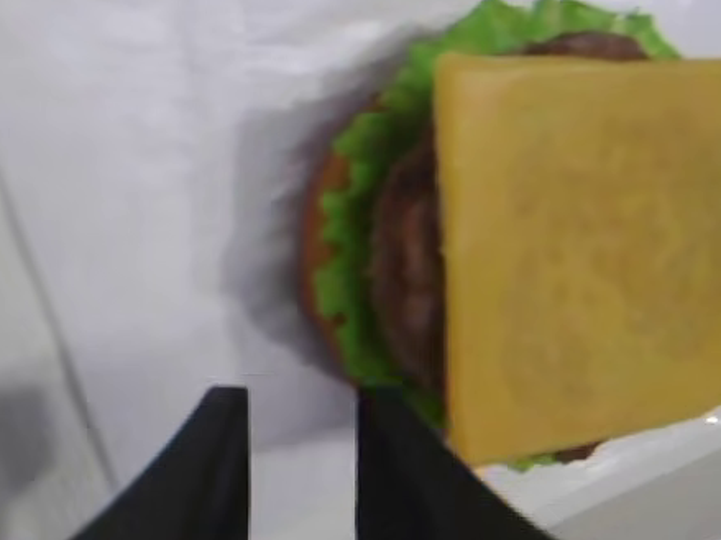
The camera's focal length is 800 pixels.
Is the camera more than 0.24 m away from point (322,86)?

no

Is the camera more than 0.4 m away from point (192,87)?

no

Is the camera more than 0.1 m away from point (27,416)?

yes

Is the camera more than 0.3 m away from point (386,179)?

no

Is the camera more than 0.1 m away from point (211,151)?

yes

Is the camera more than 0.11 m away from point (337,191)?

yes

